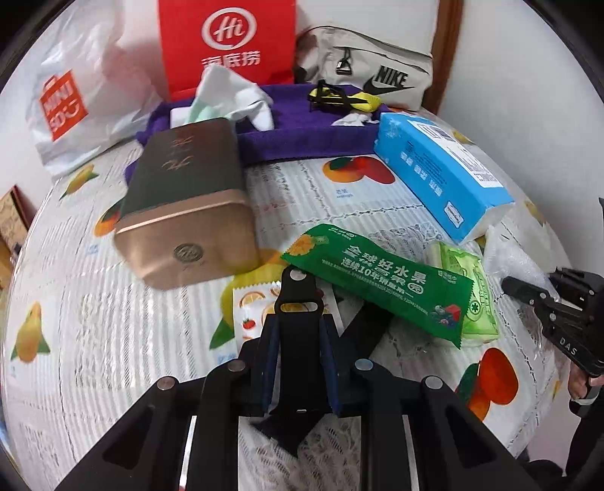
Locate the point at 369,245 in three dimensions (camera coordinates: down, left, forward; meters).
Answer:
(-0.011, -0.046, 0.146)

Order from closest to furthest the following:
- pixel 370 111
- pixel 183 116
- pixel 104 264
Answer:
pixel 104 264
pixel 183 116
pixel 370 111

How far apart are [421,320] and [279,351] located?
0.256ft

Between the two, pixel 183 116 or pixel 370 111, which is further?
pixel 370 111

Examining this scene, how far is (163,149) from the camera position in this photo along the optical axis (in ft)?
0.43

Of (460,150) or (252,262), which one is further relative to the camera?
(460,150)

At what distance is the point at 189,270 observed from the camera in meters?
0.13

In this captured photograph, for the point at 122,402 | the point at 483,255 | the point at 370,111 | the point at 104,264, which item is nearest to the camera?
the point at 122,402

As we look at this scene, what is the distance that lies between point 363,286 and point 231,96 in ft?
0.84

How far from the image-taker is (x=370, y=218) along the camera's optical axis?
19.0 cm

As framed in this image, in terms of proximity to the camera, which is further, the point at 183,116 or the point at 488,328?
the point at 183,116

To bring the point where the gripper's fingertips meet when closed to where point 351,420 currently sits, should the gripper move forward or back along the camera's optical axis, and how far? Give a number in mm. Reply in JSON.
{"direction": "back", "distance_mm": 26}

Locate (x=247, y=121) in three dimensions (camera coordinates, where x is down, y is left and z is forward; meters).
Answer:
(-0.175, 0.063, 0.245)

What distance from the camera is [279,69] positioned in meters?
0.30

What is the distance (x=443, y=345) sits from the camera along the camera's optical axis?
0.13 meters

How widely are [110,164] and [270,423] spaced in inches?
14.40

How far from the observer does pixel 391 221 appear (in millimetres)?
191

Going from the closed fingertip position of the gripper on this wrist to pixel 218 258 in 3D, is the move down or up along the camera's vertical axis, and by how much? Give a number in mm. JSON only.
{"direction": "up", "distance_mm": 37}

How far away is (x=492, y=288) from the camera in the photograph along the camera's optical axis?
0.16 m

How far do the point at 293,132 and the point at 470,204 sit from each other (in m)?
0.18

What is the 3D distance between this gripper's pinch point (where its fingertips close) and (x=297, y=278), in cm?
2.6

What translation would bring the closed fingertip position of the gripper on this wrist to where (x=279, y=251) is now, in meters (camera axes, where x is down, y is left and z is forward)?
(-0.043, 0.013, 0.035)

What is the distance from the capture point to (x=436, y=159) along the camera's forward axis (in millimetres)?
168

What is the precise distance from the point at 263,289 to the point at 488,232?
0.22m

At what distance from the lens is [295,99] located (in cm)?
33.3

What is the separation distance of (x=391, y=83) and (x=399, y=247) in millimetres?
417

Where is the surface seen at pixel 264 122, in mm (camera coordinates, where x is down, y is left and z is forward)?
(-171, 41, 246)
